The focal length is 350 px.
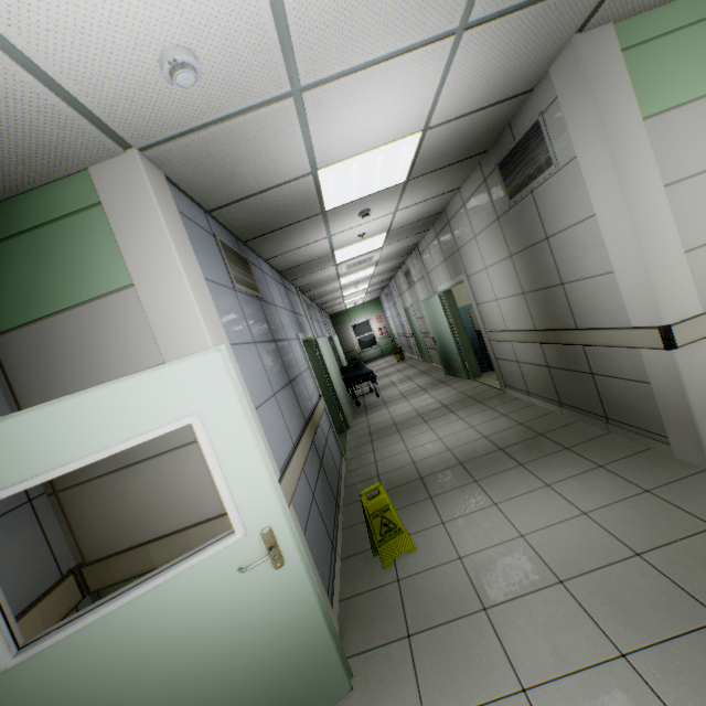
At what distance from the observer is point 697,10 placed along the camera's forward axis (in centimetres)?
249

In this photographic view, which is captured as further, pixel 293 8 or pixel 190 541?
pixel 190 541

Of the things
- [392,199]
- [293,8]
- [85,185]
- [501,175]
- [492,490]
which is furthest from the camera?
[392,199]

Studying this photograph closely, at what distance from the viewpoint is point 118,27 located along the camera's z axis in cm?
135

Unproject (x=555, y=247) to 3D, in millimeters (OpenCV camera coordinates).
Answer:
(1996, -1039, 3480)

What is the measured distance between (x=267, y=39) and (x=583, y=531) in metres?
3.50

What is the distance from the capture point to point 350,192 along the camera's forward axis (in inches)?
147

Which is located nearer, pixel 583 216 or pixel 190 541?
pixel 190 541

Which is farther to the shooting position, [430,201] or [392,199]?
[430,201]

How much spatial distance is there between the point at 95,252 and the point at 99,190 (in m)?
0.35

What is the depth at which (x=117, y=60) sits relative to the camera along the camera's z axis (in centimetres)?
147

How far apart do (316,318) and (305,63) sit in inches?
341

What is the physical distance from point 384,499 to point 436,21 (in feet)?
10.5

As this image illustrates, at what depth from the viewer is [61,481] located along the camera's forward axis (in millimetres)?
2139

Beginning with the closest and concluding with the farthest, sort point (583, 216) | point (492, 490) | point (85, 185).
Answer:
1. point (85, 185)
2. point (583, 216)
3. point (492, 490)

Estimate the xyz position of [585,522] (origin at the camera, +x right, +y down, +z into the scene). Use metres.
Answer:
(1.70, 1.24, 2.59)

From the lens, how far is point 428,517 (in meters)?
3.34

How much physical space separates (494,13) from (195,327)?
247 centimetres

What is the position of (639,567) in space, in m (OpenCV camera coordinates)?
(1.69, 1.27, 2.09)

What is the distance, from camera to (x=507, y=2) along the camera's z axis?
1938 mm

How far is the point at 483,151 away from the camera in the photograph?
4004 millimetres

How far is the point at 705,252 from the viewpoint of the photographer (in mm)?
2578

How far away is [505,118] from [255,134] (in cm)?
248
